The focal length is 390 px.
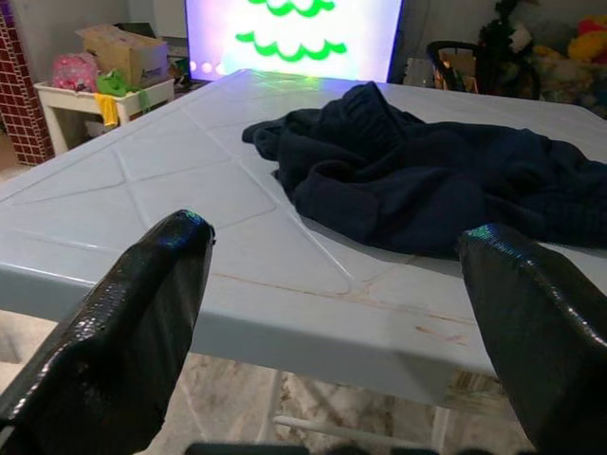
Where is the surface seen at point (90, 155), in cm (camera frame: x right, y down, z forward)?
(-20.5, -6.7, 36.9)

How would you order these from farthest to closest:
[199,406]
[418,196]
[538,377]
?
[199,406], [418,196], [538,377]

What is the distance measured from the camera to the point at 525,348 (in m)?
0.075

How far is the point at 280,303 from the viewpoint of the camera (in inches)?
8.61

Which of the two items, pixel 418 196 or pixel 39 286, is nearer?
pixel 39 286

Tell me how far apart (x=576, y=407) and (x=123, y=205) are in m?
0.297

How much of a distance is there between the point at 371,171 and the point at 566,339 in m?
0.254

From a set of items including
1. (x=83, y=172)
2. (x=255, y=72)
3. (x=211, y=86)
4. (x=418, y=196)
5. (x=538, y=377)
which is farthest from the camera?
(x=255, y=72)

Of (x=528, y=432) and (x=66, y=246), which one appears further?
(x=66, y=246)

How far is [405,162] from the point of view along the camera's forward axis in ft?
1.054

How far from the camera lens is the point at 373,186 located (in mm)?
287

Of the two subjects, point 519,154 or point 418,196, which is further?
point 519,154

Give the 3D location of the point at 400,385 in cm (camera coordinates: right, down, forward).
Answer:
(5.4, 8.9, 21.1)

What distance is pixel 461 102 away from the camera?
31.23 inches

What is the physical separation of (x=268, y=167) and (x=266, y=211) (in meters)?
0.093

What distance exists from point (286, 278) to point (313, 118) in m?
0.187

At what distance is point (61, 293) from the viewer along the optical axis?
0.741 ft

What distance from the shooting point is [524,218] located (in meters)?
0.296

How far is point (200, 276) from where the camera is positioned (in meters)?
0.093

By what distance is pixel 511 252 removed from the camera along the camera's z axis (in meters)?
0.081

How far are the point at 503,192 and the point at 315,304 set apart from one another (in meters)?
0.196

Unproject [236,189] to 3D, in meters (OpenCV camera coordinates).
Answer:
(-0.058, -0.031, 0.336)

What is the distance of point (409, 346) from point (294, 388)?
2.940 ft
